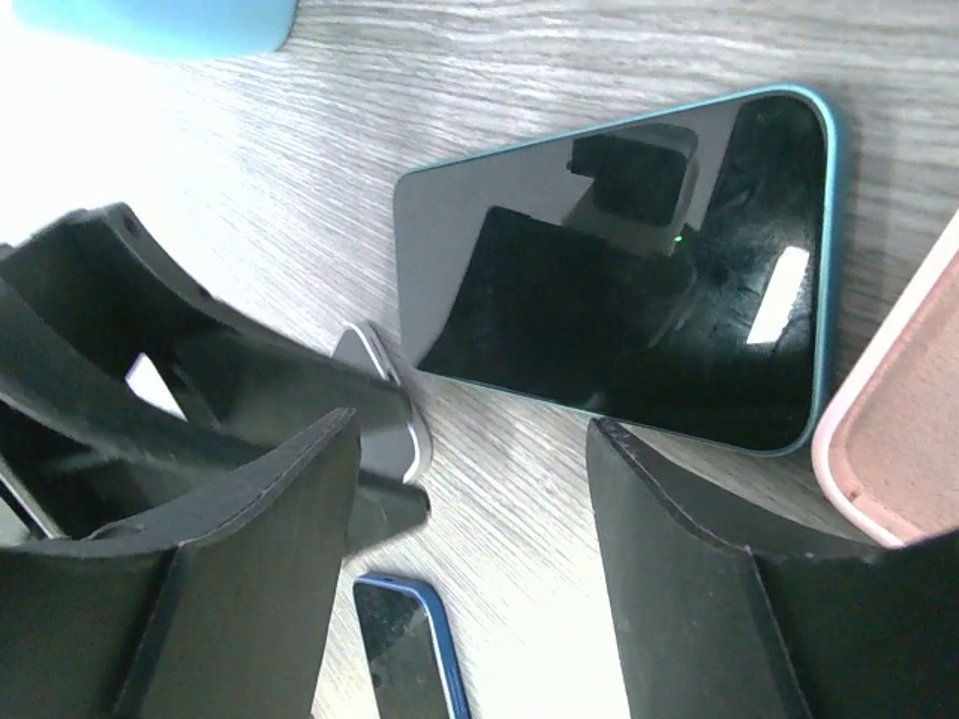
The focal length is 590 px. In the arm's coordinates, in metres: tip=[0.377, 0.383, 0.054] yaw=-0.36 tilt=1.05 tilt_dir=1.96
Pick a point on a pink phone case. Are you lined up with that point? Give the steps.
Pink phone case: at (887, 433)
Spot straight below the gripper: (551, 410)
Offset right in the picture ≈ 0.080 m
Offset up in the picture ≈ 0.012 m (measured in the arm's xy plane; from this camera angle, the point appears below the landing spot)
Picture right, in the arm's axes = (cos(yaw), sin(yaw)) = (cos(-0.36), sin(-0.36)) = (0.936, -0.352)
Picture up, in the arm's axes = (-sin(yaw), cos(yaw)) = (0.352, 0.936)
Move = offset right × picture right + offset up × picture up = 0.080 × (0.936, -0.352) + 0.012 × (0.352, 0.936) = (0.079, -0.017) m
Goal = tip + move = (0.377, 0.383) + (0.079, -0.017) = (0.456, 0.366) m
Length of the move = √(0.079² + (-0.017)²) = 0.081 m
Lined up (within 0.02 m)? 0.081 ≥ 0.02, so no
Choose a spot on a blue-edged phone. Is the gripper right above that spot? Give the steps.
Blue-edged phone: at (405, 628)
Spot straight below the gripper: (551, 410)
Offset right in the picture ≈ -0.087 m
Offset up in the picture ≈ -0.119 m
Picture right, in the arm's axes = (cos(yaw), sin(yaw)) = (cos(-0.36), sin(-0.36)) = (0.936, -0.352)
Picture up, in the arm's axes = (-sin(yaw), cos(yaw)) = (0.352, 0.936)
Move = offset right × picture right + offset up × picture up = -0.087 × (0.936, -0.352) + (-0.119) × (0.352, 0.936) = (-0.123, -0.081) m
Goal = tip + move = (0.377, 0.383) + (-0.123, -0.081) = (0.254, 0.302) m
Length of the move = √((-0.123)² + (-0.081)²) = 0.147 m
Lined up (within 0.02 m)? 0.147 ≥ 0.02, so no
